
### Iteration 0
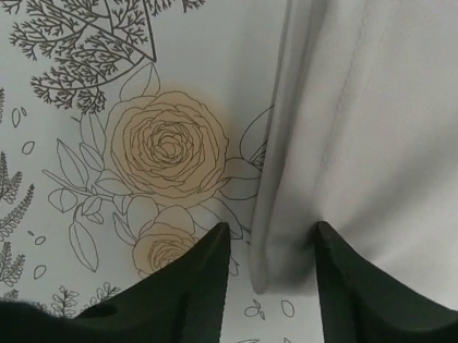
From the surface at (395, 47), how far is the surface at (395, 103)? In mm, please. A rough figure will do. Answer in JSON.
{"result_mm": 17}

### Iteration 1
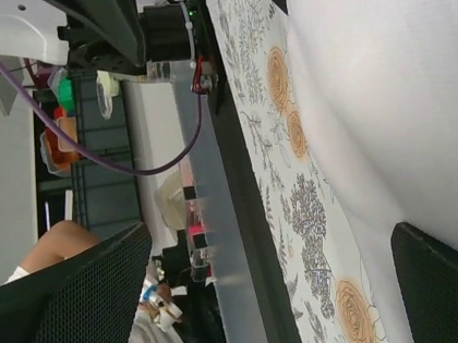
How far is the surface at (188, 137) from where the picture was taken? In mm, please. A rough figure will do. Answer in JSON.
{"result_mm": 905}
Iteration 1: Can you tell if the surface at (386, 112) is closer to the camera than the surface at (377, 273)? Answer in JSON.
{"result": true}
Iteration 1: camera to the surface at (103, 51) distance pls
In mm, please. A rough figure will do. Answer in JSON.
{"result_mm": 442}
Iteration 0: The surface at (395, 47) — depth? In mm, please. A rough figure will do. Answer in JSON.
{"result_mm": 127}
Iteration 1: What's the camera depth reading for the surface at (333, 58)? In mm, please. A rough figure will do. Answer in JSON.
{"result_mm": 136}
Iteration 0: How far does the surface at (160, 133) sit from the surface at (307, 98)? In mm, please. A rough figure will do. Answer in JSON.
{"result_mm": 49}
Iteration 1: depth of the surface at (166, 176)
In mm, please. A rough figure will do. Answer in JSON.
{"result_mm": 2515}
